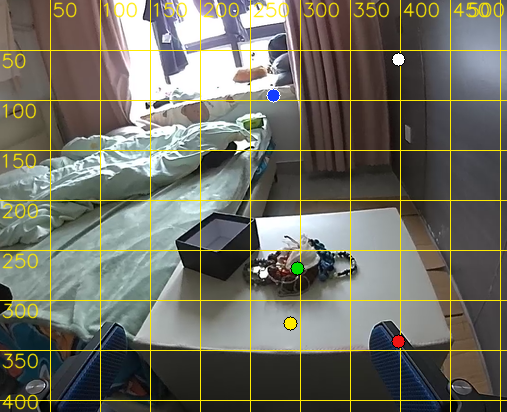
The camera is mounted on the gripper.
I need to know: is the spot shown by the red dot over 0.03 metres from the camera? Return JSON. {"value": true}
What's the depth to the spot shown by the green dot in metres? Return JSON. {"value_m": 0.431}
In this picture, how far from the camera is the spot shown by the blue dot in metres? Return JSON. {"value_m": 1.886}
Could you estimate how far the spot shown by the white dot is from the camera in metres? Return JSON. {"value_m": 1.314}
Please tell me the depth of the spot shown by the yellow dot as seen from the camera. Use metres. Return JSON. {"value_m": 0.359}
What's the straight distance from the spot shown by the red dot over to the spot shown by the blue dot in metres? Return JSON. {"value_m": 1.972}
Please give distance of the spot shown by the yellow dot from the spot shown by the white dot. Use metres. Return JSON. {"value_m": 1.553}
